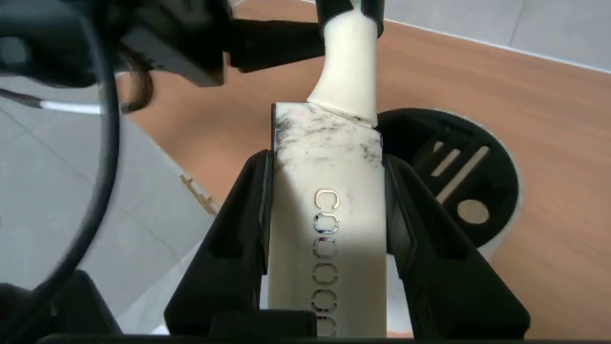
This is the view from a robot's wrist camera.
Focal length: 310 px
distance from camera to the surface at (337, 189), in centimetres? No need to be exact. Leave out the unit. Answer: 12
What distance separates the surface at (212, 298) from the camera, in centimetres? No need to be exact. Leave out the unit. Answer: 7
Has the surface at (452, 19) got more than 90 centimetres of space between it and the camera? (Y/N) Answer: N
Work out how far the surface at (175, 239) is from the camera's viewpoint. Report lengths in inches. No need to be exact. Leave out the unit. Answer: 50
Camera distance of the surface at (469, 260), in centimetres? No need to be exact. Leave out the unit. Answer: 8
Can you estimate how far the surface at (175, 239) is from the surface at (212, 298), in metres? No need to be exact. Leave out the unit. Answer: 1.34
